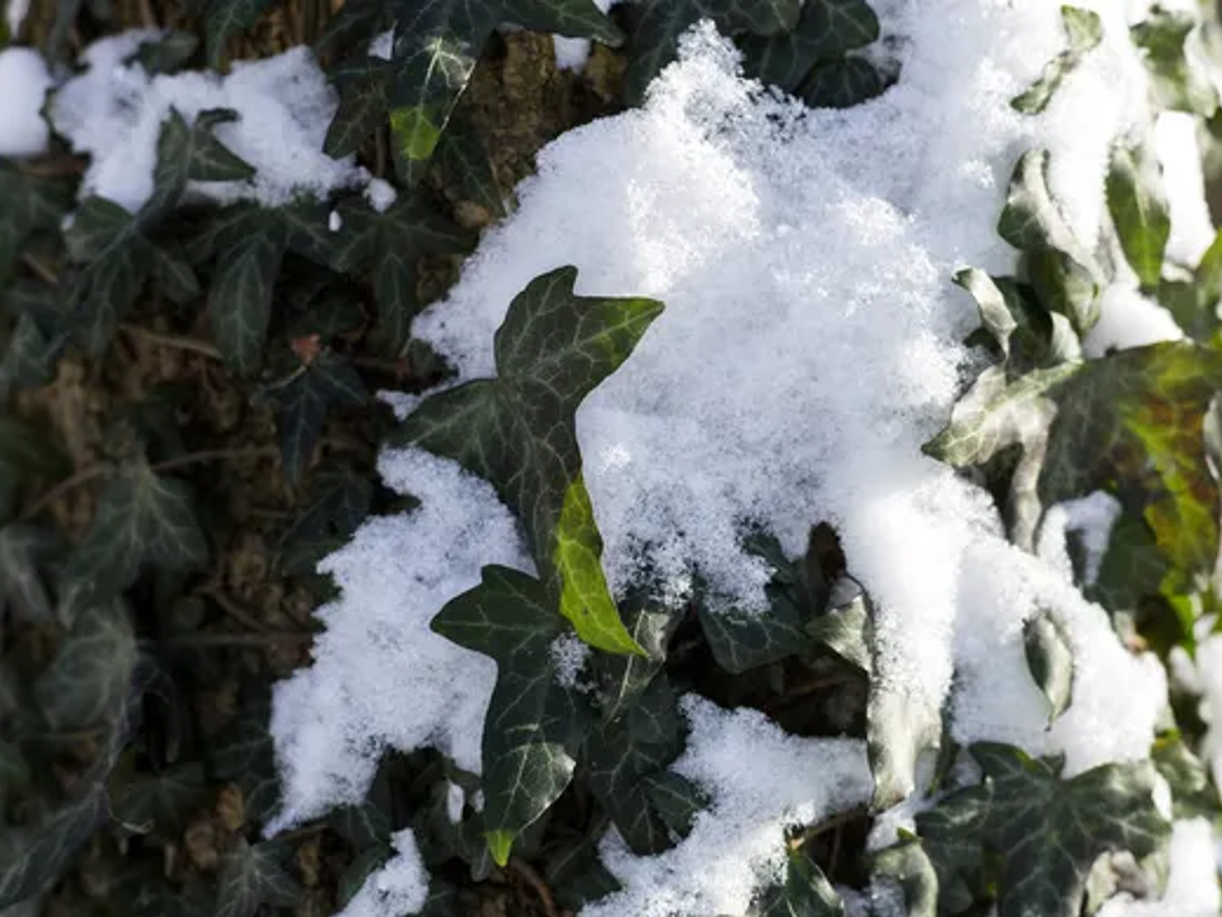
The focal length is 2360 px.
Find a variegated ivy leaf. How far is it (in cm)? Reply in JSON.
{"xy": [541, 433], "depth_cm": 38.8}
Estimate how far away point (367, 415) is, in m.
0.42
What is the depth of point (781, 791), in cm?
40.1
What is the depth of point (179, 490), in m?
0.44
